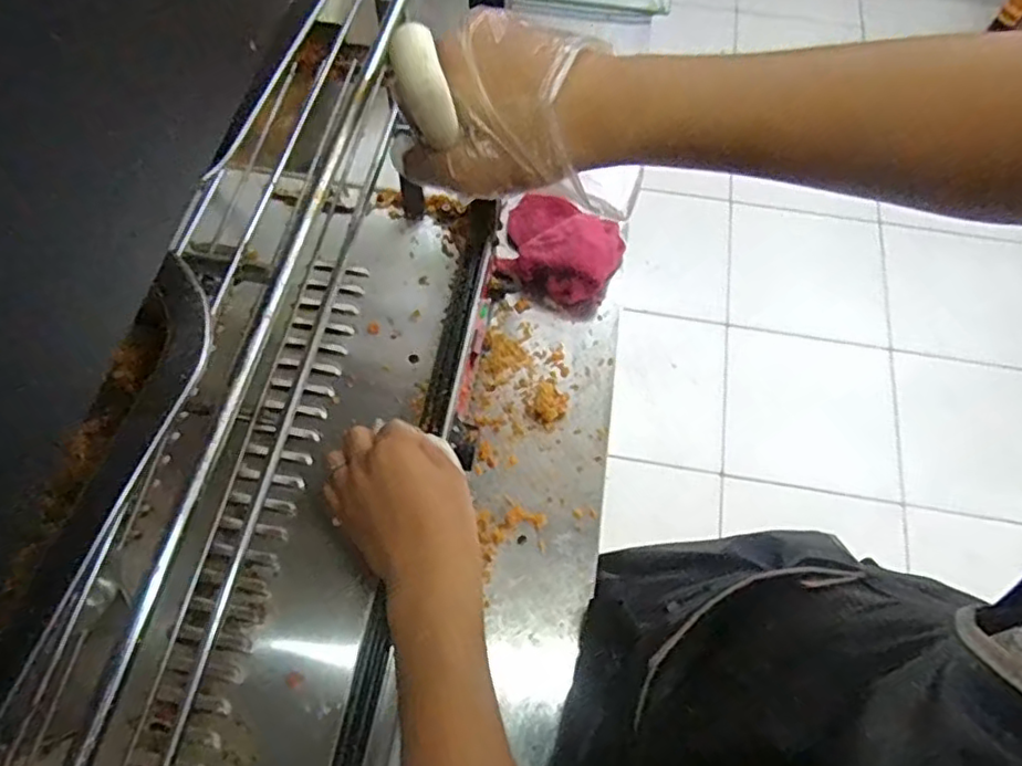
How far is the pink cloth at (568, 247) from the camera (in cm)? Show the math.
Edges: (509, 212), (621, 264)
Physical span ≈ 13.2 cm
Apparent span = √((621 - 509)² + (264 - 212)²) = 123 px
Focal length ≈ 690 px
Distance = focal length · physical span / apparent span = 690 · 13.2 / 123 = 74.0 cm
